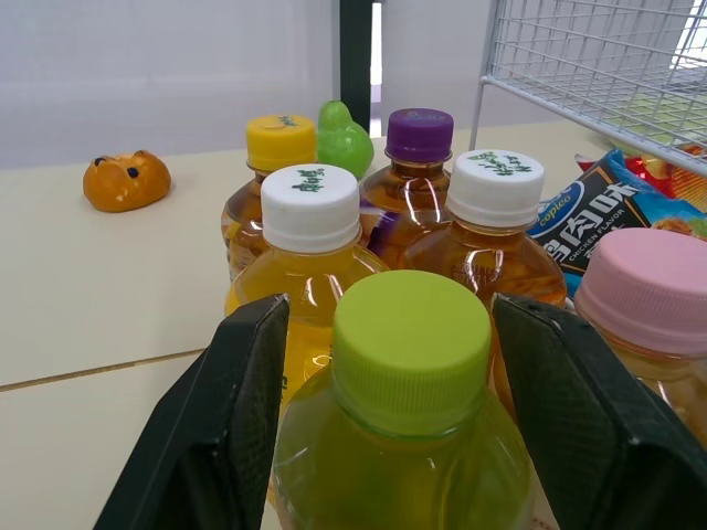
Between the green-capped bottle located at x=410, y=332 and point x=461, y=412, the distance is 0.6 inches.
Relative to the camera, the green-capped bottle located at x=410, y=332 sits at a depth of 3.0 inches.
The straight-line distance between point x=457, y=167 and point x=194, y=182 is 16.8 inches.
